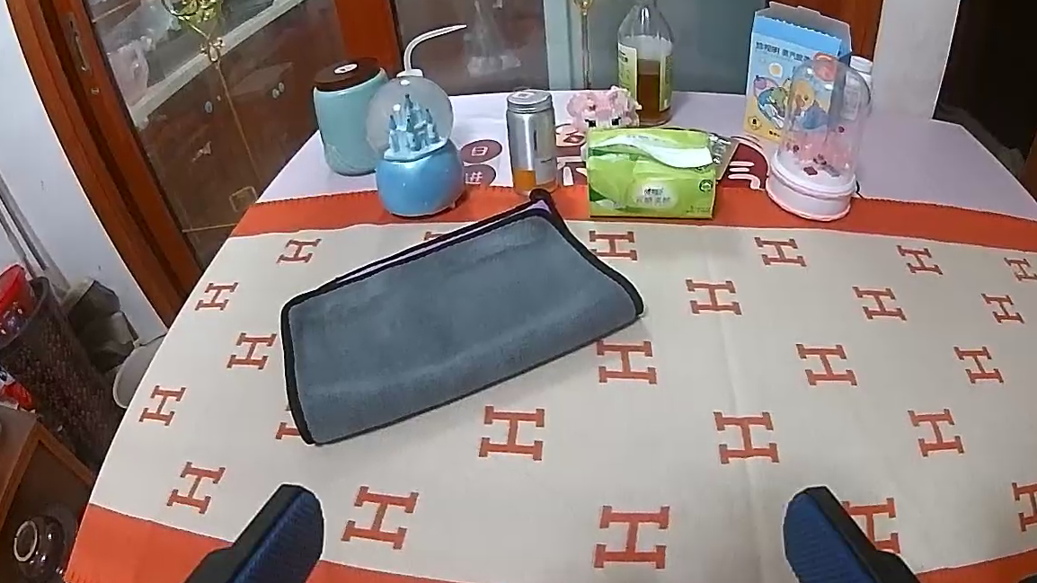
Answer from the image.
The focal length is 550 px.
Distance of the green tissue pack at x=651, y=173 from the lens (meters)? Roughly 0.534 m.
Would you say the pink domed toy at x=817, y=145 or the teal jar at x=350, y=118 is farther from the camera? The teal jar.
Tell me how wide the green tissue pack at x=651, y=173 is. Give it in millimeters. Roughly 141 mm.
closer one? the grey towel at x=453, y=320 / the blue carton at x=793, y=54 The grey towel.
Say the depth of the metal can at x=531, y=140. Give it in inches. Roughly 22.5 in.
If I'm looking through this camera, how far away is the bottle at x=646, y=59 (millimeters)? Roughly 654 mm.
